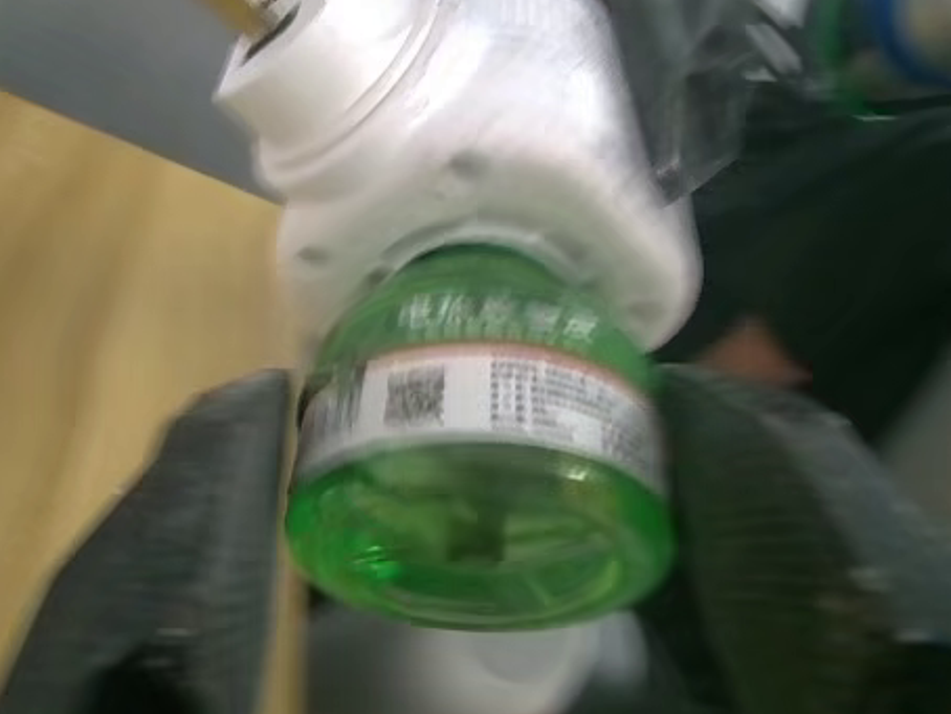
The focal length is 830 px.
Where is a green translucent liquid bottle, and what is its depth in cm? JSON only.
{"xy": [436, 384], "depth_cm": 7.9}
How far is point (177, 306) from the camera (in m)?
0.42
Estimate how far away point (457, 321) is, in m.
0.08
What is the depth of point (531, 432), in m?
0.07
